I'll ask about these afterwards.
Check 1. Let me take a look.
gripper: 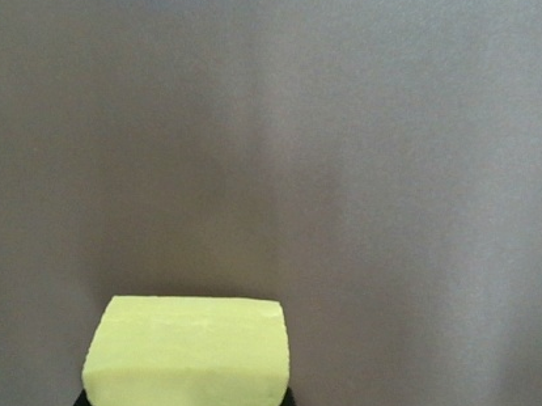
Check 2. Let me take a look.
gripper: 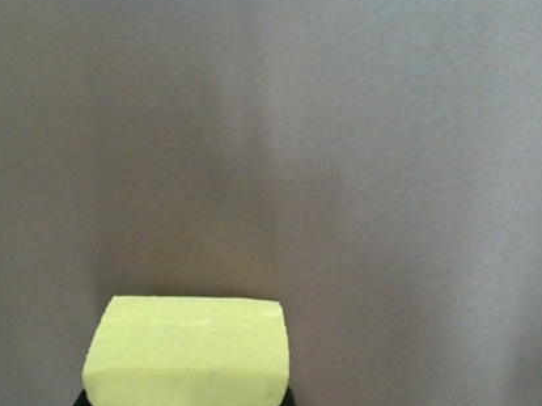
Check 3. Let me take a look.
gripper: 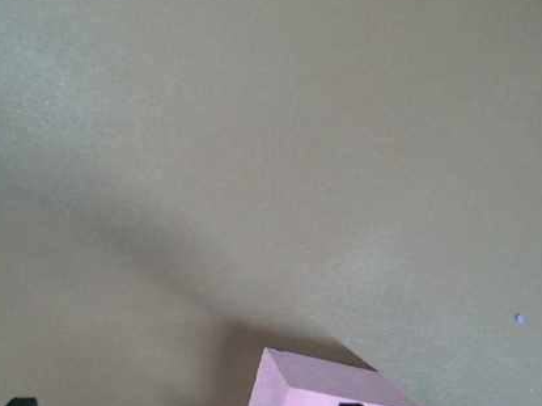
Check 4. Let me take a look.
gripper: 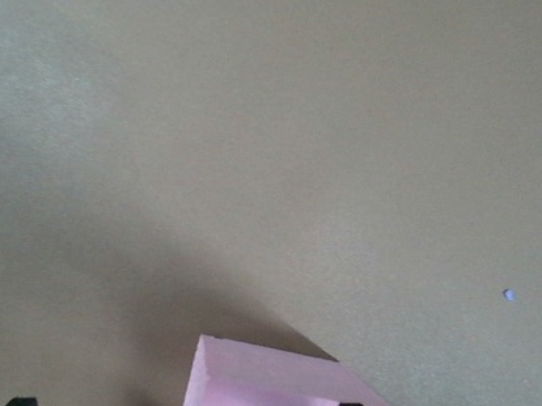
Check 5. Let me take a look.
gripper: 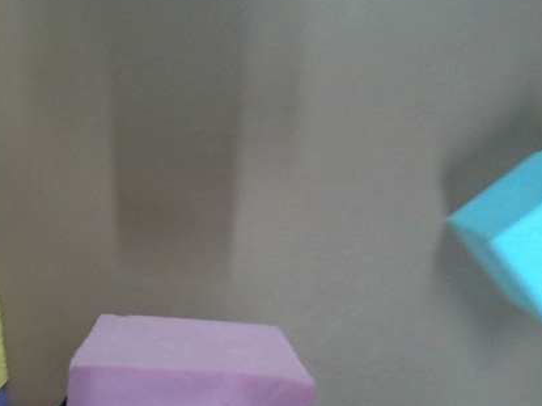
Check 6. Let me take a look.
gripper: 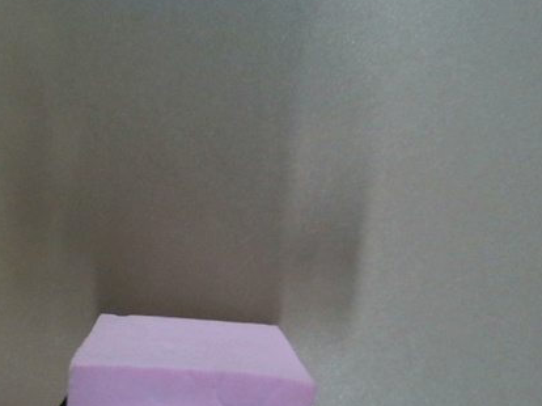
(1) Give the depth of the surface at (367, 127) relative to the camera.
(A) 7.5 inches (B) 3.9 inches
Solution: A
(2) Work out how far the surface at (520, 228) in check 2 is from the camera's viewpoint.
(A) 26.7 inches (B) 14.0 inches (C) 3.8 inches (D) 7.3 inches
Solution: D
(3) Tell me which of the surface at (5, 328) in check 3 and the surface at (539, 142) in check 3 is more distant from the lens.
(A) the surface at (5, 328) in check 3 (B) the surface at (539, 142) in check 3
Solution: B
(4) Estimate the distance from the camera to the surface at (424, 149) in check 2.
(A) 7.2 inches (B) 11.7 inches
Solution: A
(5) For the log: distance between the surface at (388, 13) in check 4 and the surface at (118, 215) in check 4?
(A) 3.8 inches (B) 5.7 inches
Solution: B
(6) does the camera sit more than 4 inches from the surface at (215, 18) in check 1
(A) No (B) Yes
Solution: B
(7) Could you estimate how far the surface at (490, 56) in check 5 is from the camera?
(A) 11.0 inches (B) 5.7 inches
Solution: A
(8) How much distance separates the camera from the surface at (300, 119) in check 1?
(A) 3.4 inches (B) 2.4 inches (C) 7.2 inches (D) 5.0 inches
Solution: C
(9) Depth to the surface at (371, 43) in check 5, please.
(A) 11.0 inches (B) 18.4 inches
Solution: A
